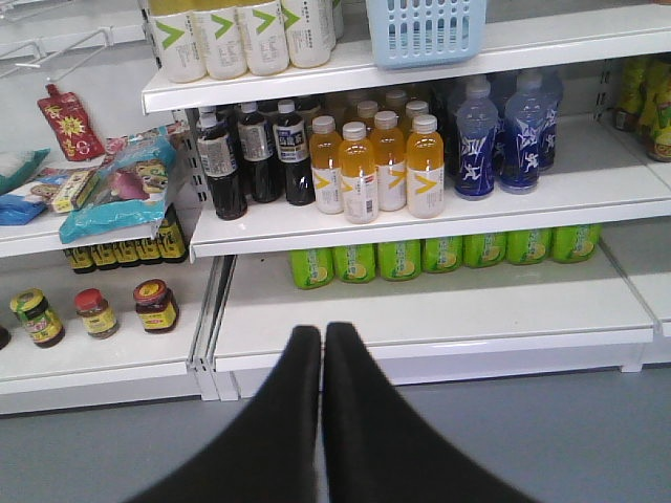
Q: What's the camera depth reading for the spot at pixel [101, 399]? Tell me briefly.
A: 117.6 cm, roughly.
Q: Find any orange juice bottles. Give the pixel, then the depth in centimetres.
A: [368, 168], 91.0 cm
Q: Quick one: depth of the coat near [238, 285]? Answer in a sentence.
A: This photo doesn't show any coat.
